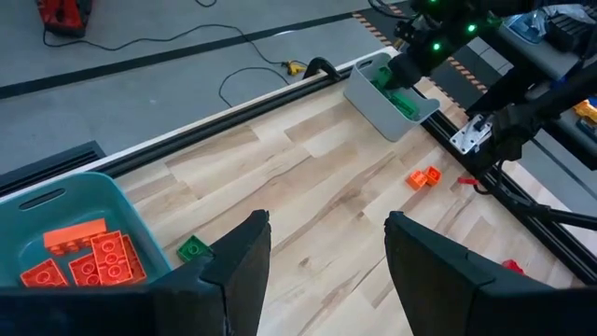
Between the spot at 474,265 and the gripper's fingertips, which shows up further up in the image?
The gripper's fingertips are further up in the image.
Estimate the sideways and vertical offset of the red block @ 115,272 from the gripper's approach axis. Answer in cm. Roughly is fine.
Move the gripper 24 cm left and 18 cm down.
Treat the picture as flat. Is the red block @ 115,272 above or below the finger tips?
In the picture, the red block @ 115,272 is below the finger tips.
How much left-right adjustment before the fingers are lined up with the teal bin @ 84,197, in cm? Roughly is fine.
About 30 cm left.
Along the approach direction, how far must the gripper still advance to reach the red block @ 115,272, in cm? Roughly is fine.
20 cm or so.
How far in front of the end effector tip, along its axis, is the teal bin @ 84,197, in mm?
261 mm in the pointing direction.
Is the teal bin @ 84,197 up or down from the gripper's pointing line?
For pointing at the teal bin @ 84,197, the required vertical shift in the tool frame is down.
